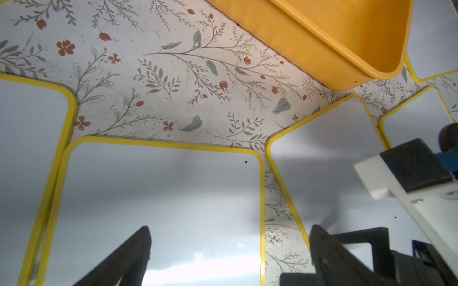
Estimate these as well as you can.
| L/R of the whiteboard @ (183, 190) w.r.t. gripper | Left |
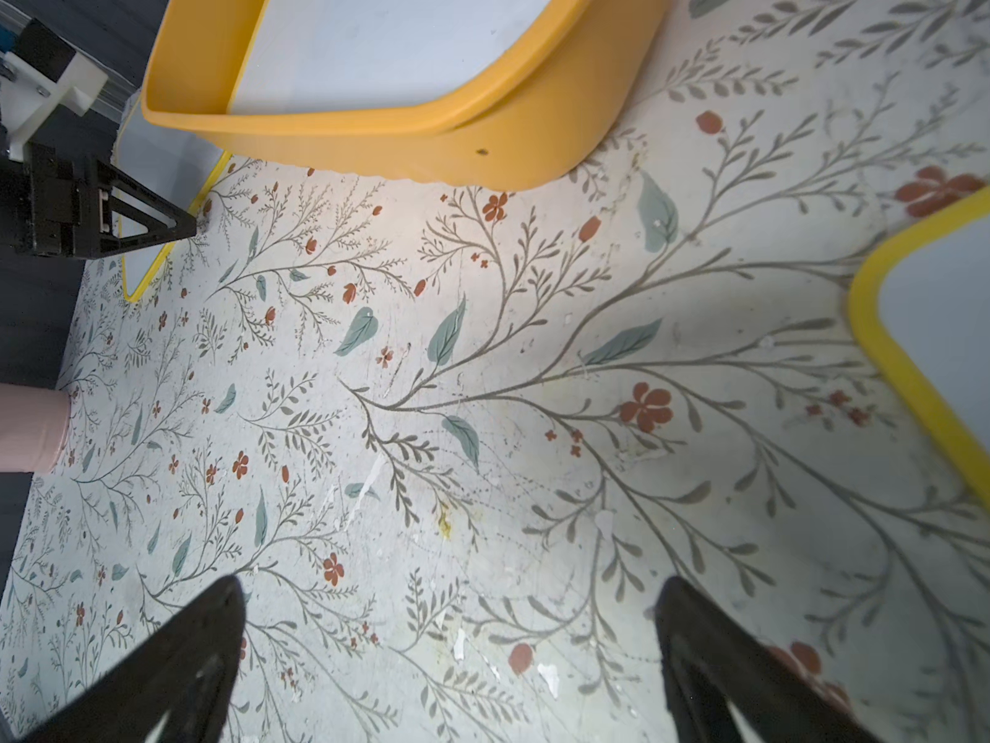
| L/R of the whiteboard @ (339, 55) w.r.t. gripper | Left |
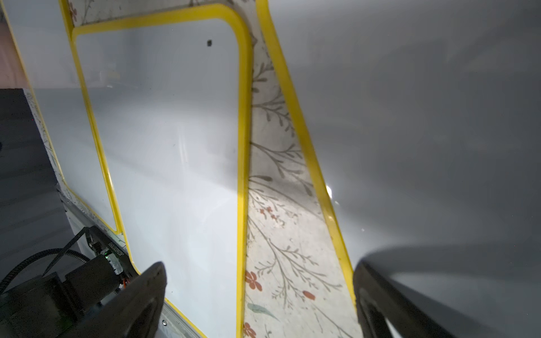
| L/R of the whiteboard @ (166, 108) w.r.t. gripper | Left |
